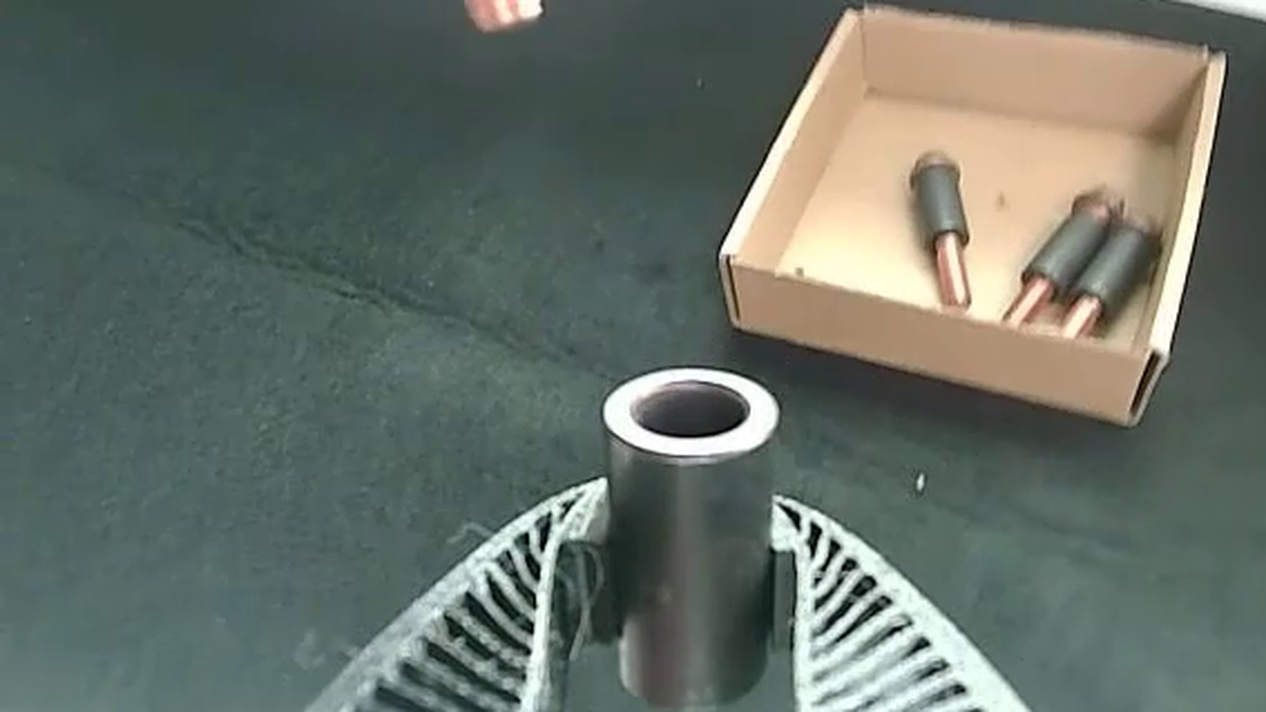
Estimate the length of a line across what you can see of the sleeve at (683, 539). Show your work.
Actual span ≈ 2.0 cm
Edges: (606, 535), (771, 544)
Span in pixels = √((771 - 606)² + (544 - 535)²) = 165 px
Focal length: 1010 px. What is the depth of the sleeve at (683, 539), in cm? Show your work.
Depth = focal length × actual span / span in pixels = 1010 × 2.0 / 165 = 12.2 cm
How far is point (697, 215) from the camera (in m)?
0.43
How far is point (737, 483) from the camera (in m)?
0.11
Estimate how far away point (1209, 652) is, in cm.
29.9
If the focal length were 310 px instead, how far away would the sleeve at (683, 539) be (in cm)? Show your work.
Depth = focal length × actual span / span in pixels = 310 × 2.0 / 165 = 3.8 cm
